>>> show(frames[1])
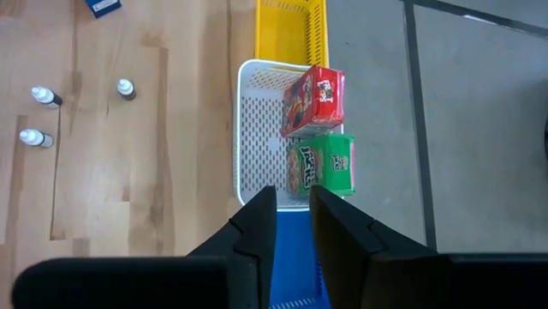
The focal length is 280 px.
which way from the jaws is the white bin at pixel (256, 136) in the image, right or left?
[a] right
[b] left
b
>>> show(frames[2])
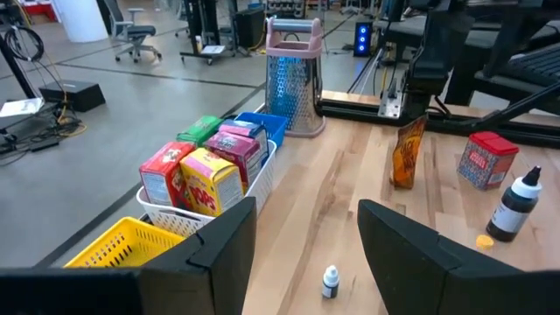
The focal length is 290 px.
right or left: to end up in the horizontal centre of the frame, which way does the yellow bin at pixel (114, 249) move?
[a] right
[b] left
a
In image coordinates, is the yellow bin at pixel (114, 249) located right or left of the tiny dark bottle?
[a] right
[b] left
b
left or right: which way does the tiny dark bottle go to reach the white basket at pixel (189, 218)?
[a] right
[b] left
b
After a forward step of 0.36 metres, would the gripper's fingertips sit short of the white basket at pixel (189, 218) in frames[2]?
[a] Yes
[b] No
b
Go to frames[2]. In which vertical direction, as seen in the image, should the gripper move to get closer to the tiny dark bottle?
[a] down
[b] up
a
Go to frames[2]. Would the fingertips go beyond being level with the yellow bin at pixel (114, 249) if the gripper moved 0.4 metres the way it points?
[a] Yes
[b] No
a
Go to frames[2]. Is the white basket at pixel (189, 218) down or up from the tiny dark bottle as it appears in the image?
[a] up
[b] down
a
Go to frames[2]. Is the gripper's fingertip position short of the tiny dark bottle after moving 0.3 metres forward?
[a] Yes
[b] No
b
